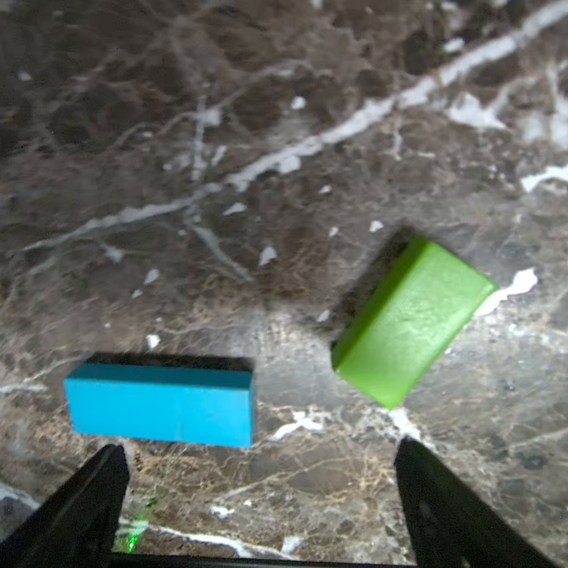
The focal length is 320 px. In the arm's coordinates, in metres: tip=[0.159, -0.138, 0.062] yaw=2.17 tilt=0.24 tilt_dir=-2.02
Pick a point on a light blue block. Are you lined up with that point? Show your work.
Light blue block: pixel (148, 403)
Going straight down, the gripper lands at: (271, 361)
Gap right in the image ≈ -0.055 m
Gap up in the image ≈ -0.016 m
Image right, in the arm's axes = (cos(yaw), sin(yaw)) = (cos(2.17), sin(2.17)) = (-0.564, 0.826)
Image up, in the arm's axes = (-sin(yaw), cos(yaw)) = (-0.826, -0.564)
Move = gap right · image right + gap up · image up = -0.055 · (-0.564, 0.826) + (-0.016) · (-0.826, -0.564) = (0.044, -0.036) m
New position = tip + move = (0.159, -0.138) + (0.044, -0.036) = (0.203, -0.174) m
Length of the move = √(0.044² + (-0.036)²) = 0.057 m
Lined up (within 0.02 m)? 0.057 ≥ 0.02, so no
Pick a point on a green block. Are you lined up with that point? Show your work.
Green block: pixel (423, 304)
Going straight down, the gripper lands at: (271, 361)
Gap right in the image ≈ 0.056 m
Gap up in the image ≈ 0.034 m
Image right, in the arm's axes = (cos(yaw), sin(yaw)) = (cos(2.17), sin(2.17)) = (-0.564, 0.826)
Image up, in the arm's axes = (-sin(yaw), cos(yaw)) = (-0.826, -0.564)
Move = gap right · image right + gap up · image up = 0.056 · (-0.564, 0.826) + 0.034 · (-0.826, -0.564) = (-0.060, 0.027) m
New position = tip + move = (0.159, -0.138) + (-0.060, 0.027) = (0.099, -0.111) m
Length of the move = √((-0.060)² + 0.027²) = 0.066 m
Lined up (within 0.02 m)? 0.066 ≥ 0.02, so no
